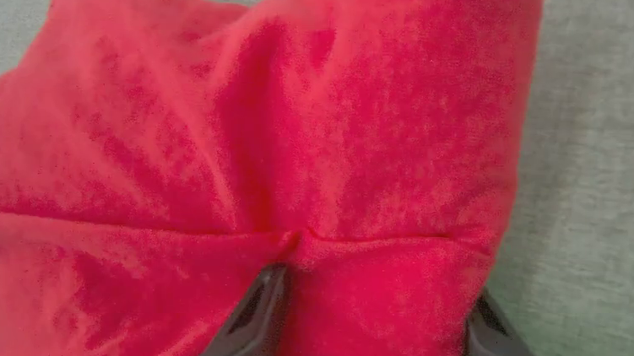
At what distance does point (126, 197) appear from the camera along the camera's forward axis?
4.10 inches

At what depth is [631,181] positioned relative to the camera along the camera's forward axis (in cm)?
8.2

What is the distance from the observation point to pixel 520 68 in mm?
83

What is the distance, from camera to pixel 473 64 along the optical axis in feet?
0.267

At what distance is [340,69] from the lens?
87 millimetres

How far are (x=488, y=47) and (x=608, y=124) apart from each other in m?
0.034

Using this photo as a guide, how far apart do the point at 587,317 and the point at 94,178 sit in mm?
117

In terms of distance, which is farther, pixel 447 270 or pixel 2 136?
pixel 2 136

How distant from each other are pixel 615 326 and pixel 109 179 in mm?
119

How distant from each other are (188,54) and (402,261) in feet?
0.225

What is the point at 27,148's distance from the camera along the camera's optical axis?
0.115 m

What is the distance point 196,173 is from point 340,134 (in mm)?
36

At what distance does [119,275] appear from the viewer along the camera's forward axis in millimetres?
104

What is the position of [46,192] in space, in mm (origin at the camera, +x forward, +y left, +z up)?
(109, 66, -4)

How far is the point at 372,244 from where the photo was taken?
89 mm

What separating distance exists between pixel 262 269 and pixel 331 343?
0.024 meters

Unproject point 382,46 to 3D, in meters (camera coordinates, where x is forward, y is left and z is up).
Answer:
(0.084, -0.013, 0.025)

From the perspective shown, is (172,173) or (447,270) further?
(172,173)

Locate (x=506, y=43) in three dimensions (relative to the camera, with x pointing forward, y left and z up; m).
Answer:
(0.081, -0.037, 0.027)

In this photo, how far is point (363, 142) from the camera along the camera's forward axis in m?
0.088

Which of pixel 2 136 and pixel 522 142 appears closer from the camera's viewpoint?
pixel 522 142
